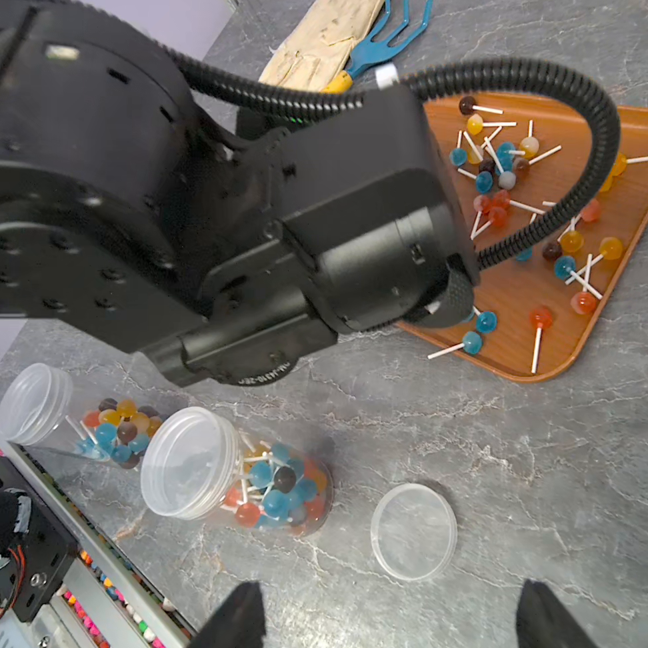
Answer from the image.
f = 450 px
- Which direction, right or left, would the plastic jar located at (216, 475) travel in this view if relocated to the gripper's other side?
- right
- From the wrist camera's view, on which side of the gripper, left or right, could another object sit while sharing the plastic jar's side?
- left
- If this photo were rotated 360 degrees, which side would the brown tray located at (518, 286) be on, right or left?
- right
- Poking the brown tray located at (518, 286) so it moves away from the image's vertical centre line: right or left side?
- left
